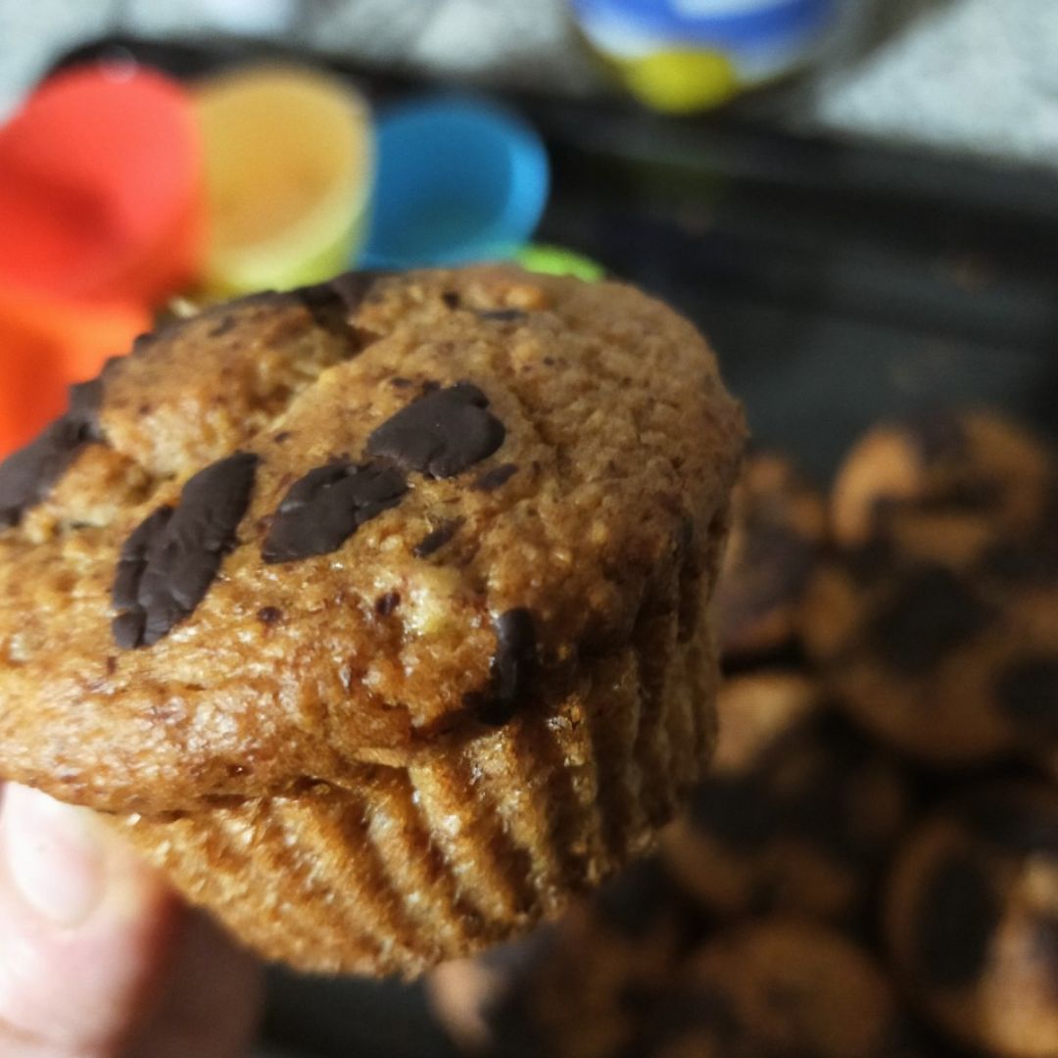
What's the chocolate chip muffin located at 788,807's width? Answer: approximately 2.4 inches
